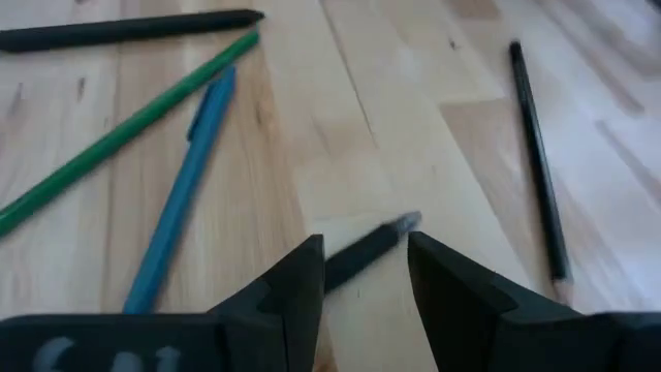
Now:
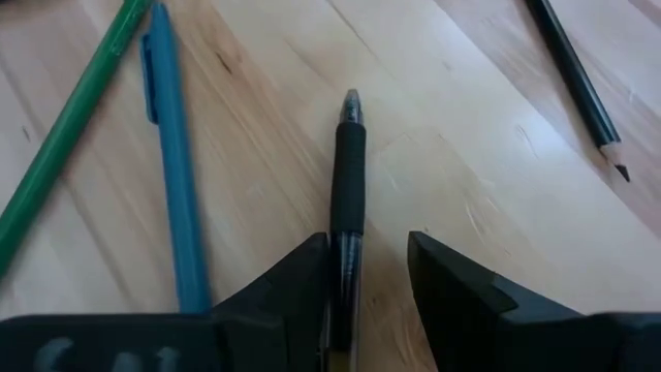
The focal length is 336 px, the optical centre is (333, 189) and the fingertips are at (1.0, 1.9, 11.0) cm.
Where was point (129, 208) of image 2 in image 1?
[142, 196]
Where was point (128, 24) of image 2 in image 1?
[208, 72]
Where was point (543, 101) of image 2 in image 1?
[511, 223]
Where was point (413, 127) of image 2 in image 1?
[385, 204]
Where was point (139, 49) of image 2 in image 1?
[205, 90]
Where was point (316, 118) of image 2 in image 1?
[306, 173]
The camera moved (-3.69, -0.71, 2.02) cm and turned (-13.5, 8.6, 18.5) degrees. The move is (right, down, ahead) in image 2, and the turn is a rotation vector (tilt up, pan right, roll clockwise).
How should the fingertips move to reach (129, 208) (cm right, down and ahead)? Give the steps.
In image 1: (142, 196)
Lens distortion: small
Corrected for the turn = (142, 196) rotated by (13.5, -8.6, -18.5) degrees = (70, 190)
Parallax in x = 70 − 129 = -59 px
Pixels from centre = 70 − 333 = -263 px
Depth = (focal length × move right − pixels from centre × move ahead) / parallax = (336 × (-3.69) − (-263) × 2.02) / (-59) = (-1239.84 − (-531.26)) / (-59) = -708.58 / (-59) = 12.0 cm
Right of the camera = (x − centre x) × depth / focal length = (129 − 333) × 12.0 / 336 = -7.3 cm
Down from the camera = (y − centre y) × depth / focal length = (208 − 189) × 12.0 / 336 = 0.7 cm
Offset = (right, down, depth) − fingertips = (-7.3, 0.7, 12.0) − (1.0, 1.9, 11.0) = (-8.3, -1.2, 1.0) cm
Would closing now pinch that exact spot? no
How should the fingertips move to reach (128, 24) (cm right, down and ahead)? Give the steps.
In image 1: (208, 72)
Lens distortion: small
Corrected for the turn = (208, 72) rotated by (13.5, -8.6, -18.5) degrees = (77, 27)
Parallax in x = 77 − 128 = -51 px
Pixels from centre = 77 − 333 = -256 px
Depth = (focal length × move right − pixels from centre × move ahead) / parallax = (336 × (-3.69) − (-256) × 2.02) / (-51) = (-1239.84 − (-517.12)) / (-51) = -722.72 / (-51) = 14.2 cm
Right of the camera ≈ -8.8 cm
Down from the camera ≈ -7.1 cm
Offset = (right, down, depth) − fingertips = (-8.8, -7.1, 14.2) − (1.0, 1.9, 11.0) = (-9.8, -9.0, 3.2) cm
Would closing now pinch that exact spot? no
